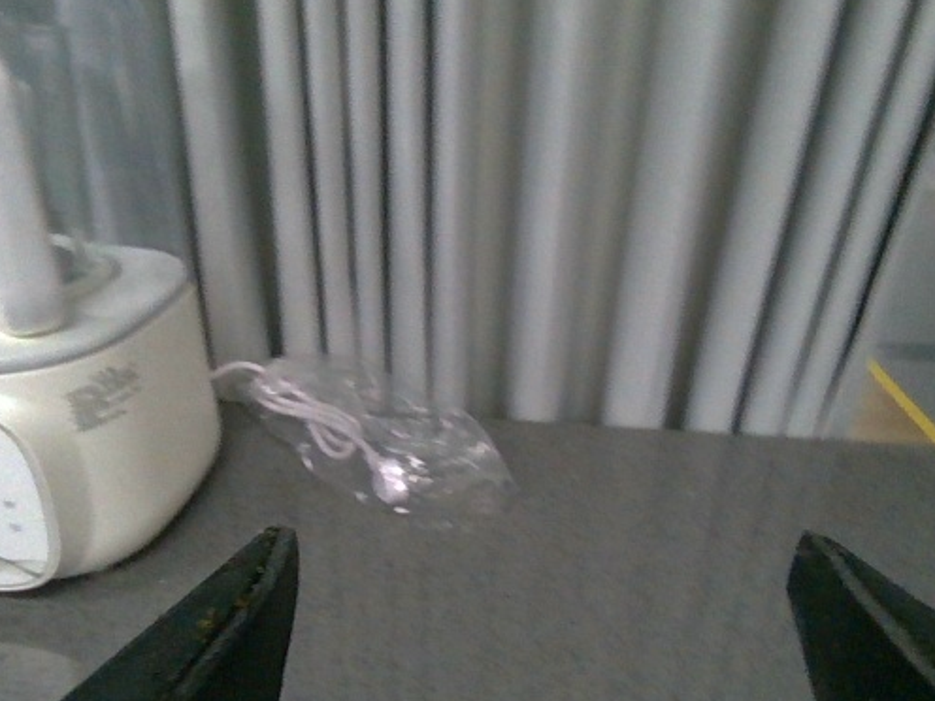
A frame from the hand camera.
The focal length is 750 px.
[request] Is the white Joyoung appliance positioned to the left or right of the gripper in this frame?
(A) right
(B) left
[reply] B
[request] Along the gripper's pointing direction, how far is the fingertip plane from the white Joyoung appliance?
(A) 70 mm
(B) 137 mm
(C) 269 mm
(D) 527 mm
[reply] C
